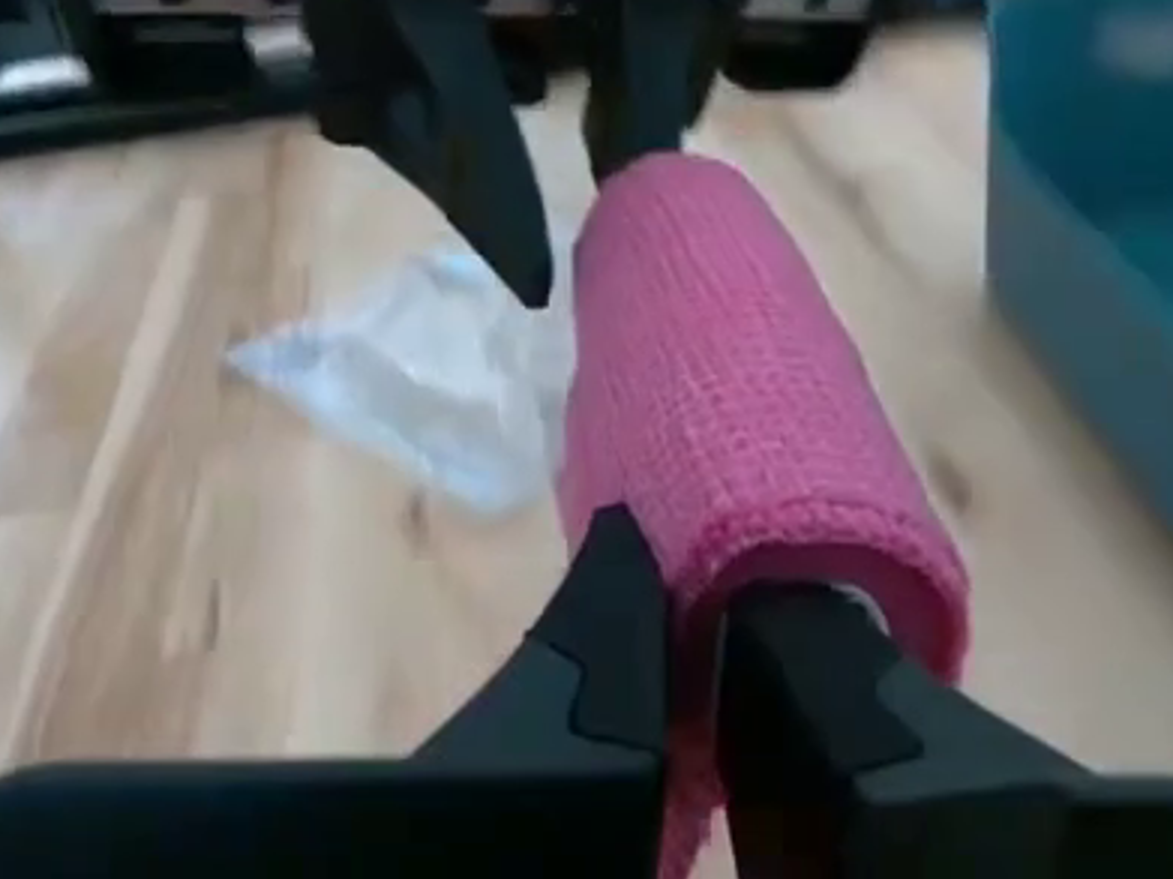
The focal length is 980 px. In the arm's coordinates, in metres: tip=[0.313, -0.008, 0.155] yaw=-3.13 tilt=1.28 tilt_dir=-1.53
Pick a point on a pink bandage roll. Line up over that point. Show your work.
Pink bandage roll: at (727, 430)
Going straight down, the gripper lands at: (690, 555)
Offset right in the picture ~ 0.005 m
Offset up in the picture ~ 0.001 m
Picture right, in the arm's axes = (cos(yaw), sin(yaw)) = (cos(-3.13), sin(-3.13)) = (-1.000, -0.012)
Picture up, in the arm's axes = (-sin(yaw), cos(yaw)) = (0.012, -1.000)
Move = offset right * picture right + offset up * picture up = 0.005 * (-1.000, -0.012) + 0.001 * (0.012, -1.000) = (-0.005, -0.001) m
Target = tip + move = (0.313, -0.008) + (-0.005, -0.001) = (0.308, -0.009) m
Length of the move = sqrt((-0.005)**2 + (-0.001)**2) = 0.005 m
Lined up before the move (within 0.02 m)? 0.005 < 0.02, so yes
